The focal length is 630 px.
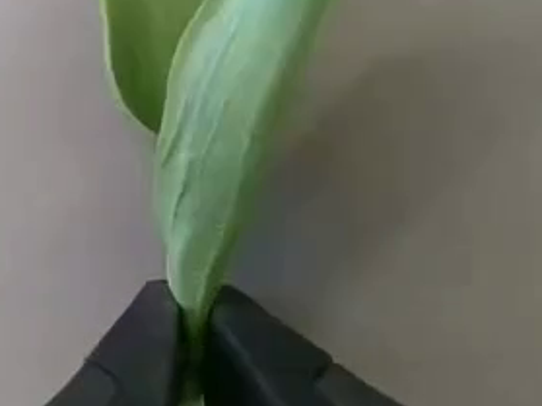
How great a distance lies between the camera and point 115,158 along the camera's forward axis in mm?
108

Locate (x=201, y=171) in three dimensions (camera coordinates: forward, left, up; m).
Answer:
(0.091, 0.010, 0.005)

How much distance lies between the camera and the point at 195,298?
0.096 meters

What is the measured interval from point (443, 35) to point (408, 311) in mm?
41

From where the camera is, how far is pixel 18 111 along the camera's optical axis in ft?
0.360

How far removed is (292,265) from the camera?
105 millimetres

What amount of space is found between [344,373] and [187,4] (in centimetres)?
5.9

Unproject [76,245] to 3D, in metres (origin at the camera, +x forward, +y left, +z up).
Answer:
(0.111, 0.035, -0.008)

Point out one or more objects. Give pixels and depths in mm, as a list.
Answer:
- leaves [239, 65]: 88 mm

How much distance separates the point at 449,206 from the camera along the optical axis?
9.8 cm

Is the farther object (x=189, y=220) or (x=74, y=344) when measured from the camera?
(x=74, y=344)

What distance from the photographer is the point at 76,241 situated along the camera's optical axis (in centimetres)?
11.1

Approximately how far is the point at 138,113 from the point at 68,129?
18mm

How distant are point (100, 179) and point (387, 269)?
0.050 m

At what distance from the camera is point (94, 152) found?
0.355 ft

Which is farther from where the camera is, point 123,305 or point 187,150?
point 123,305

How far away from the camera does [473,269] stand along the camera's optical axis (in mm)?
99
